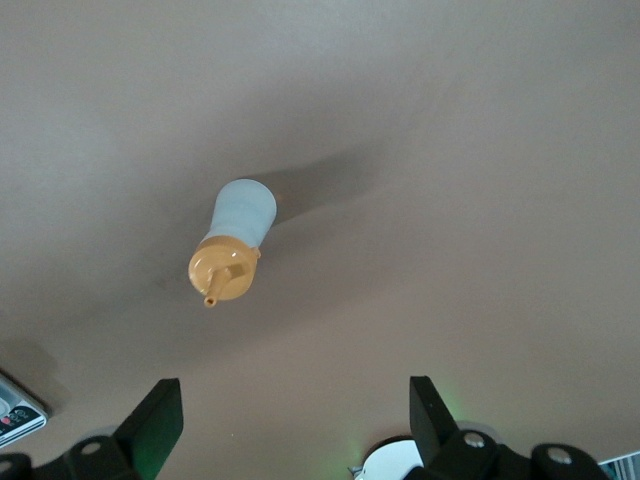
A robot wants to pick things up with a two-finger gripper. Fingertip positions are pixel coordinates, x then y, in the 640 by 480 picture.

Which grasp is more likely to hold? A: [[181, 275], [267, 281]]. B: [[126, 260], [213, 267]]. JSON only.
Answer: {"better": "A", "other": "finger_hits_object"}

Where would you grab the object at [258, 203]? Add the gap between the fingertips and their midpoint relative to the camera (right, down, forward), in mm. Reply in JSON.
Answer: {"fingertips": [[185, 242], [267, 272]], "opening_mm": 75, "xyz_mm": [-83, 14, 338]}

